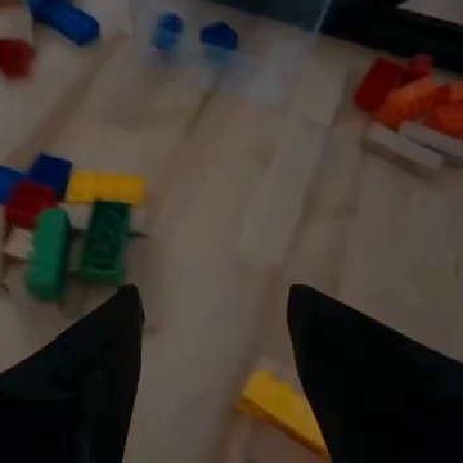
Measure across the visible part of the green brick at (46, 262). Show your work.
Real size ≈ 6.9 cm
Edge pixels: (42, 300), (53, 208)
Size in the image = √((53 − 42)² + (300 − 208)²) = 93 px
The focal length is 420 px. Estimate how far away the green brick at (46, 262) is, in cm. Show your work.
Depth = focal length × real size ÷ size in the image = 420 × 6.9 ÷ 93 = 31.2 cm
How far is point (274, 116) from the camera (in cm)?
45.2
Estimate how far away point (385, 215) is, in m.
0.391
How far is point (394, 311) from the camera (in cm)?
34.0
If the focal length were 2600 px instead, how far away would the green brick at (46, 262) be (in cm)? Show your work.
Depth = focal length × real size ÷ size in the image = 2600 × 6.9 ÷ 93 = 192.9 cm
